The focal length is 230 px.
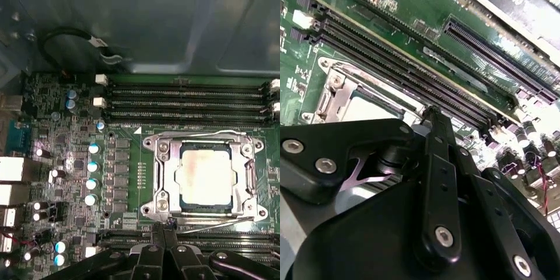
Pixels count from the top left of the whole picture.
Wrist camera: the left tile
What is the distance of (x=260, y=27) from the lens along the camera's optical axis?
147 millimetres

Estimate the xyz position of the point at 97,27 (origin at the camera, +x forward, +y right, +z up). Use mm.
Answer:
(159, -29, 77)

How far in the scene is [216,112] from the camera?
0.656 feet

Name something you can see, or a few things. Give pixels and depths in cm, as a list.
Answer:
- cpu (205,178): 18.5 cm

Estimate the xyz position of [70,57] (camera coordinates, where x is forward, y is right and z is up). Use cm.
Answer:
(19.1, -5.7, 6.7)

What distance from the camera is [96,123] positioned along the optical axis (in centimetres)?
20.4

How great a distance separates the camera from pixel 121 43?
176 millimetres

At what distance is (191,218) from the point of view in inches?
7.24

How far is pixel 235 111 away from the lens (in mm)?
199

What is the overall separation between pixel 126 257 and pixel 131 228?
8.4 centimetres

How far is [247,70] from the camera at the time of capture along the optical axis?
200 mm

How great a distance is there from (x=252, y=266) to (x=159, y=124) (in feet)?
0.43

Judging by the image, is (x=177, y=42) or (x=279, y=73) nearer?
(x=177, y=42)

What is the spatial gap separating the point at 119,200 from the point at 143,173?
0.095 ft

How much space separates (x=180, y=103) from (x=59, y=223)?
144mm

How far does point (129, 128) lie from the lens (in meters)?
0.20

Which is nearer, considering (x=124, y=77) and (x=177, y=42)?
(x=177, y=42)

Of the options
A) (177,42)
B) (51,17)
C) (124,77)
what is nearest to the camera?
(51,17)
